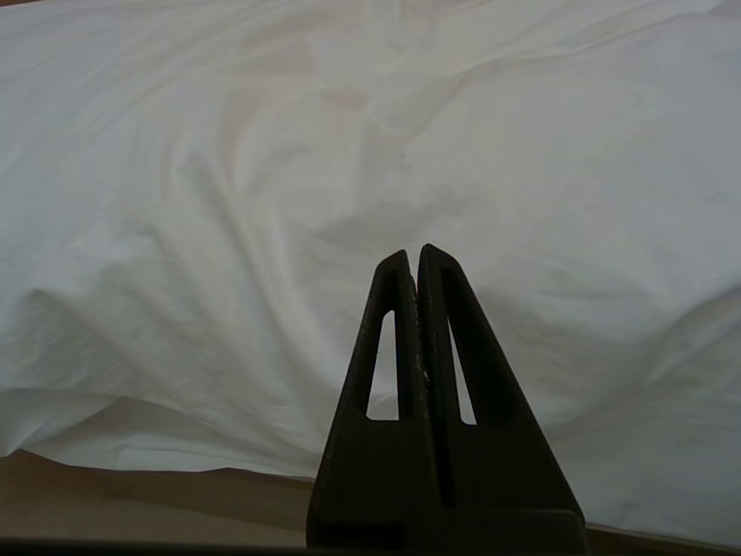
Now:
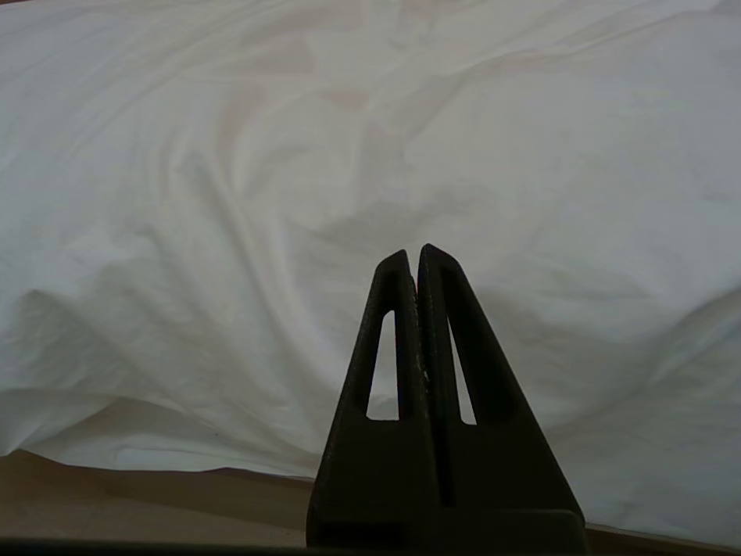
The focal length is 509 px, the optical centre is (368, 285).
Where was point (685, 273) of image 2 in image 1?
[683, 272]
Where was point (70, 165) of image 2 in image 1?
[72, 165]
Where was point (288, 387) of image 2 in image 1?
[289, 386]
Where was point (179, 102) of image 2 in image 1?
[180, 102]
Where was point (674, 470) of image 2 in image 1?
[673, 469]
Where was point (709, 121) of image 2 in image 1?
[706, 122]
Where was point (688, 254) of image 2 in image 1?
[686, 254]
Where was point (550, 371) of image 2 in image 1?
[549, 370]
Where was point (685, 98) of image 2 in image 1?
[683, 99]
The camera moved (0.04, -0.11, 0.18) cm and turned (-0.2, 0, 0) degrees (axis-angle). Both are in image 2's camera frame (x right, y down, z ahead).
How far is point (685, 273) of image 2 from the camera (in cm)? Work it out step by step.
Same point in image 1: (683, 272)
Lens distortion: small
Without the rotation = (683, 272) rotated by (0.2, 0, 0) degrees = (683, 270)
Parallax in y = 270 − 273 = -3 px, too small to triangulate
Depth ≈ 24.4 cm
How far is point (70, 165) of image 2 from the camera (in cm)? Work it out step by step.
Same point in image 1: (72, 165)
Lens distortion: small
Without the rotation = (72, 165) rotated by (0.2, 0, 0) degrees = (72, 163)
Parallax in x = 72 − 70 = 2 px, too small to triangulate
Depth ≈ 33.0 cm
